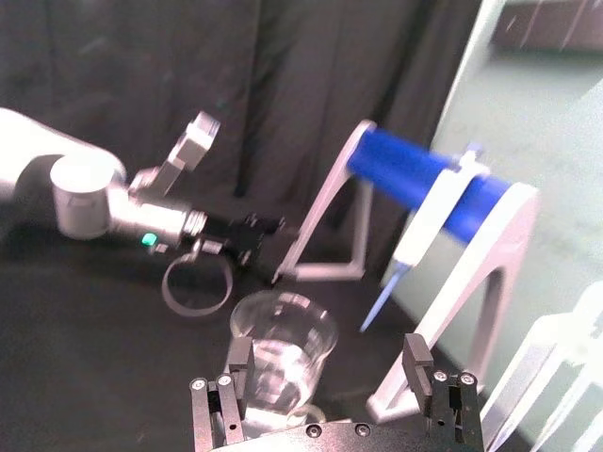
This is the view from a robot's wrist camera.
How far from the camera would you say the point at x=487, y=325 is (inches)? Depth: 17.2 inches.
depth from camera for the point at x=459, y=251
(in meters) Estimated at 0.919 meters.
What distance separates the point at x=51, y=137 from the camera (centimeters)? The depth is 44.5 centimeters.
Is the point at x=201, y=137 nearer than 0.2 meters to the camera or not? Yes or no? no
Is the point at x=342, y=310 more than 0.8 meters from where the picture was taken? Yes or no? no
